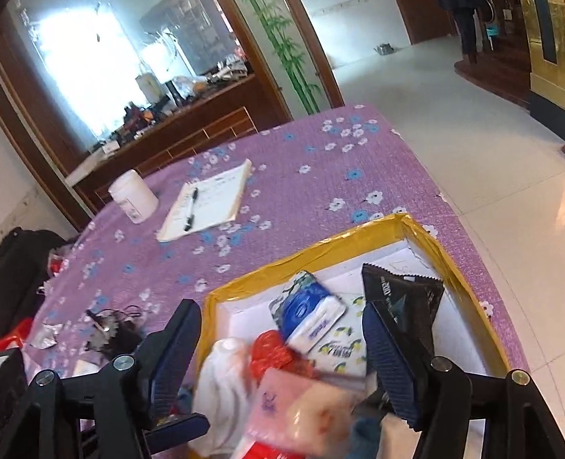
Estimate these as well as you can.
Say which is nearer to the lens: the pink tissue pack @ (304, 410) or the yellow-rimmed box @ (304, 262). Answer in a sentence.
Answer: Looking at the pink tissue pack @ (304, 410) and the yellow-rimmed box @ (304, 262), what sits nearer the lens is the pink tissue pack.
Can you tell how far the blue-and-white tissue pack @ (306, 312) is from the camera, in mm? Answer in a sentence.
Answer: The blue-and-white tissue pack @ (306, 312) is at a depth of 234 mm.
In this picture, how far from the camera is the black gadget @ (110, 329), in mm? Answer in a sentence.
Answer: The black gadget @ (110, 329) sits 316 mm from the camera.
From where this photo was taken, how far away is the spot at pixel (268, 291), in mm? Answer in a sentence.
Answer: Seen from the camera, the spot at pixel (268, 291) lies at a depth of 313 mm.
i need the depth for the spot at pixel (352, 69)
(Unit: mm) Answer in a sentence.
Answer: The spot at pixel (352, 69) is at a depth of 3617 mm.
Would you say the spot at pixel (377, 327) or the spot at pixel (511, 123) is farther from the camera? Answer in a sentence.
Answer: Of the spot at pixel (377, 327) and the spot at pixel (511, 123), the one farther from the camera is the spot at pixel (511, 123).
